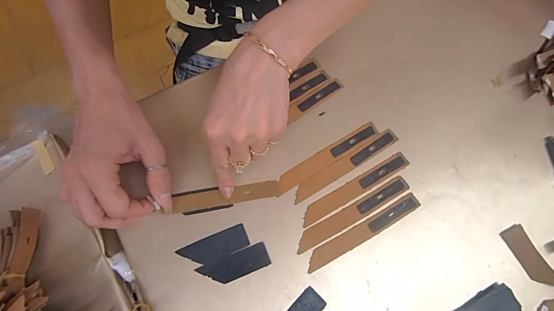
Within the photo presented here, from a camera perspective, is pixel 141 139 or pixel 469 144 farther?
pixel 469 144

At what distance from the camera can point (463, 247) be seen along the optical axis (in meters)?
0.293

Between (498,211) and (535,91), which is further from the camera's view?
(535,91)

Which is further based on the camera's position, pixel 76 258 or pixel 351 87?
pixel 351 87

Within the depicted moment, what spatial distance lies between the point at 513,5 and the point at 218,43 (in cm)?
36.6

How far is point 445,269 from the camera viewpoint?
11.29 inches

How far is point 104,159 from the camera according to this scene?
24.6cm

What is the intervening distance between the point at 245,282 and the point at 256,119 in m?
0.150

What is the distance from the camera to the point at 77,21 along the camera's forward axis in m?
0.283

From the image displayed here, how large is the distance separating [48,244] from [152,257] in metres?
0.098

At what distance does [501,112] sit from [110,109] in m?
0.396

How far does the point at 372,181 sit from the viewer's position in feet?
1.017

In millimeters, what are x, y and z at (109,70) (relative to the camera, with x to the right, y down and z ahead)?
(-148, -75, 277)

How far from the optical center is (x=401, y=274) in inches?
11.19

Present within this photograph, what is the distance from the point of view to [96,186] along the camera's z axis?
0.801 ft

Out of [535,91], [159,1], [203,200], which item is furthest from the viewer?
[159,1]

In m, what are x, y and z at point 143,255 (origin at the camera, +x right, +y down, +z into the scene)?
(-0.124, 0.093, 0.285)

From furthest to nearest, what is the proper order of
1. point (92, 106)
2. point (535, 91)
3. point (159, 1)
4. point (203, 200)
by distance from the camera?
point (159, 1) → point (535, 91) → point (203, 200) → point (92, 106)

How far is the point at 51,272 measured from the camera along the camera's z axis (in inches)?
11.03

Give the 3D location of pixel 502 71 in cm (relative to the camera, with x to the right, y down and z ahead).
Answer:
(26.1, -9.8, 35.1)

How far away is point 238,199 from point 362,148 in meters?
0.139

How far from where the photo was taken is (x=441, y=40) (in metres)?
0.363

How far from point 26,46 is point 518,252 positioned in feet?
5.050
